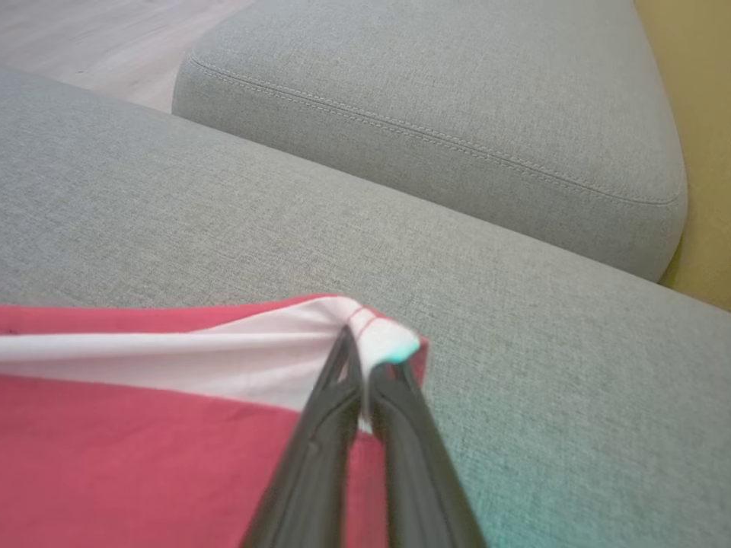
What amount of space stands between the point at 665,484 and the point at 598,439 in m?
0.03

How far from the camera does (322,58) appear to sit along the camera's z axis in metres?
0.39

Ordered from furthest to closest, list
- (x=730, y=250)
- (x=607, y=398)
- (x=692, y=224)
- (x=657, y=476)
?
(x=692, y=224) → (x=730, y=250) → (x=607, y=398) → (x=657, y=476)

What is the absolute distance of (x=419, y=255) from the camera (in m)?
0.19

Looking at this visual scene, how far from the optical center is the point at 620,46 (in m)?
0.52

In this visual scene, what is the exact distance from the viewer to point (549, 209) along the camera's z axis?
34.9 cm

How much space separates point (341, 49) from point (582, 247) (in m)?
0.31

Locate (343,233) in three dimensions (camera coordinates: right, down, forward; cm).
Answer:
(-1.1, -2.1, 19.4)

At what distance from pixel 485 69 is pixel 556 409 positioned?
1.217 ft

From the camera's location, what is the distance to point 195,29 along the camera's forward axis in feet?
4.37

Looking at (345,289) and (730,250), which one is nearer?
(345,289)

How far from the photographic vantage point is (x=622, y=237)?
34.8 centimetres

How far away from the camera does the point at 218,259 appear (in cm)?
16.8

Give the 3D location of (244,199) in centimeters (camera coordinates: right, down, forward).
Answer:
(-6.5, -3.9, 20.3)

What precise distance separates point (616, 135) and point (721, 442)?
0.32m

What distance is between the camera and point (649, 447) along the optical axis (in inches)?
5.13

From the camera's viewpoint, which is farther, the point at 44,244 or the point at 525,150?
the point at 525,150

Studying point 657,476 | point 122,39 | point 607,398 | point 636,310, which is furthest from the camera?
point 122,39

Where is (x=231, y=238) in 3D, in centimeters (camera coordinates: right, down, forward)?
(-6.4, -1.7, 18.0)

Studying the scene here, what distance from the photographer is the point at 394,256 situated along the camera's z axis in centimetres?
18.7

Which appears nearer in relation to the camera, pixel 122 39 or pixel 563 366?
pixel 563 366

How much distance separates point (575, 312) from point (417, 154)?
0.766 ft

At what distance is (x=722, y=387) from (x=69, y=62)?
1550 millimetres
